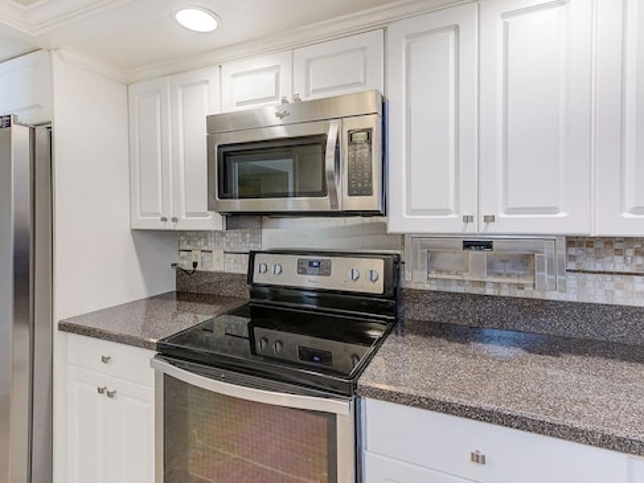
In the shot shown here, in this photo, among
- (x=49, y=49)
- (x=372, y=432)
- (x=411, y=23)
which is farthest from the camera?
(x=49, y=49)

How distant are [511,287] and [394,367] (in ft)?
2.12

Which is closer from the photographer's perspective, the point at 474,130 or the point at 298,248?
the point at 474,130

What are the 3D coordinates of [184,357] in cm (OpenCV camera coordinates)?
(-49, 41, 137)

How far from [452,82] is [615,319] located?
1.01 metres

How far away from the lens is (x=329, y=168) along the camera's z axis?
1.45m

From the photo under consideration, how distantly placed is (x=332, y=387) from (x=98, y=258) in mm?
1376

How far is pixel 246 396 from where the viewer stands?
1.23 meters

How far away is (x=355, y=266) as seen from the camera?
170cm

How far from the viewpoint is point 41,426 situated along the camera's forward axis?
1.69 metres

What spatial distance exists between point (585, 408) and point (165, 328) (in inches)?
56.1

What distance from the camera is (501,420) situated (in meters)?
0.95

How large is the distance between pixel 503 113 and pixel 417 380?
89 cm

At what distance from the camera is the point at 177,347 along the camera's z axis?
1.38m

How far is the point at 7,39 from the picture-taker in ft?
5.18

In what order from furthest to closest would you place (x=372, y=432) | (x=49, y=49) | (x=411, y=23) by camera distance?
1. (x=49, y=49)
2. (x=411, y=23)
3. (x=372, y=432)

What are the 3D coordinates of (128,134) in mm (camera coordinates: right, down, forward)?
(-1015, -565, 1993)

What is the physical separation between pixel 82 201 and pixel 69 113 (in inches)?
15.7

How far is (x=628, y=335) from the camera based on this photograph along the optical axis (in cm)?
137

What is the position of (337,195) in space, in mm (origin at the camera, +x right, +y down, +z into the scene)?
(60, -178, 1462)

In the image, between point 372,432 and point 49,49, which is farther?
point 49,49

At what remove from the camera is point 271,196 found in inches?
63.1

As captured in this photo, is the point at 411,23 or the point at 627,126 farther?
the point at 411,23
